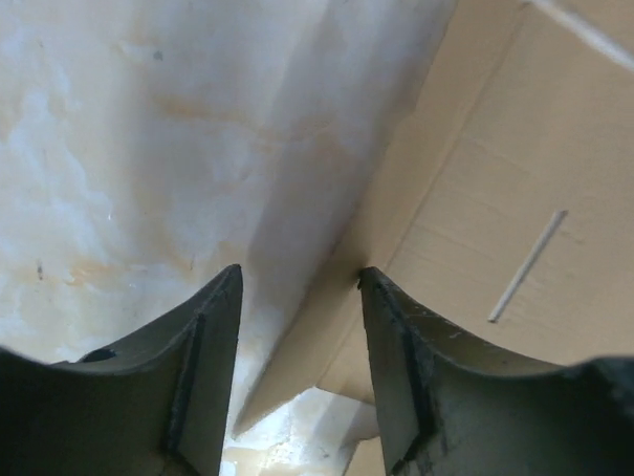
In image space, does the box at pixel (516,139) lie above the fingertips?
Yes.
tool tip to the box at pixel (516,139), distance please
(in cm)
10.2 cm, roughly.
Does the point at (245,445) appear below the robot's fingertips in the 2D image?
Yes.
